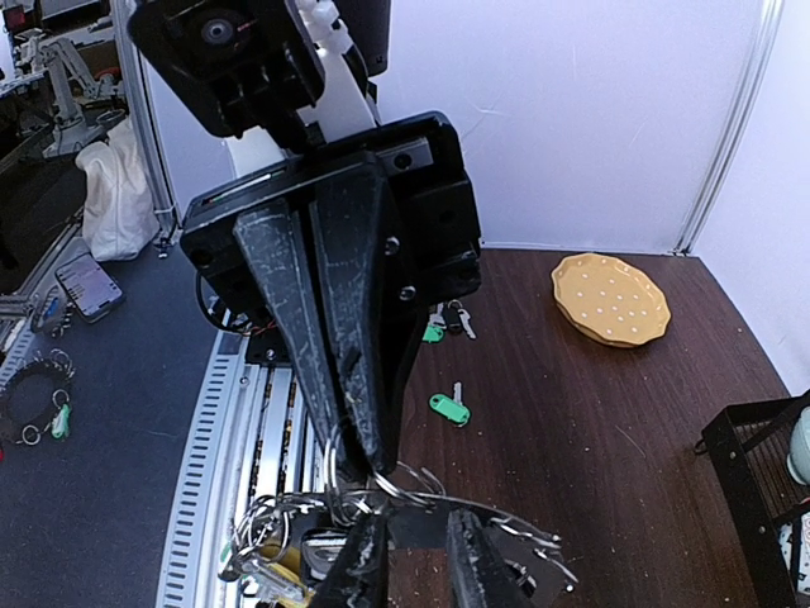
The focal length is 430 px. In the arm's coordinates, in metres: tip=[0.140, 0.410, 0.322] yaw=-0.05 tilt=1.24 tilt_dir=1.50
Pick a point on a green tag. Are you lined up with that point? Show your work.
Green tag: at (457, 412)
Where the gripper would land if it went straight down: (416, 534)
Gap right in the picture ≈ 0.070 m
Gap up in the picture ≈ 0.229 m
Picture right, in the arm's axes = (cos(yaw), sin(yaw)) = (cos(-0.05), sin(-0.05)) = (0.999, -0.050)
Picture up, in the arm's axes = (-sin(yaw), cos(yaw)) = (0.050, 0.999)
Move = gap right × picture right + gap up × picture up = 0.070 × (0.999, -0.050) + 0.229 × (0.050, 0.999) = (0.081, 0.225) m
New position = tip + move = (0.140, 0.410) + (0.081, 0.225) = (0.221, 0.635) m
Length of the move = √(0.081² + 0.225²) = 0.239 m
Lined up (within 0.02 m)? 0.239 ≥ 0.02, so no
